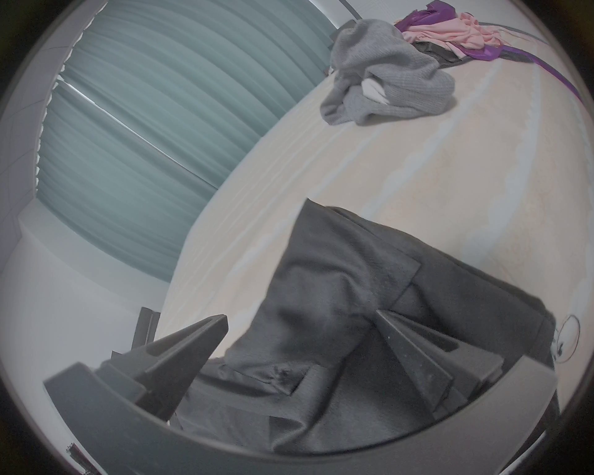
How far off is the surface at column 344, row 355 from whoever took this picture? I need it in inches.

2.9 inches

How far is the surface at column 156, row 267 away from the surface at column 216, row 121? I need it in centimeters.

194.5 centimeters

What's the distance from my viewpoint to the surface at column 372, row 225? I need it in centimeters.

10.2 centimeters

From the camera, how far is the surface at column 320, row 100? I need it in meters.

0.428 meters

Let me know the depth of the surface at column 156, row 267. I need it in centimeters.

169.6 centimeters

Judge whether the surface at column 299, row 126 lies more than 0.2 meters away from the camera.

yes

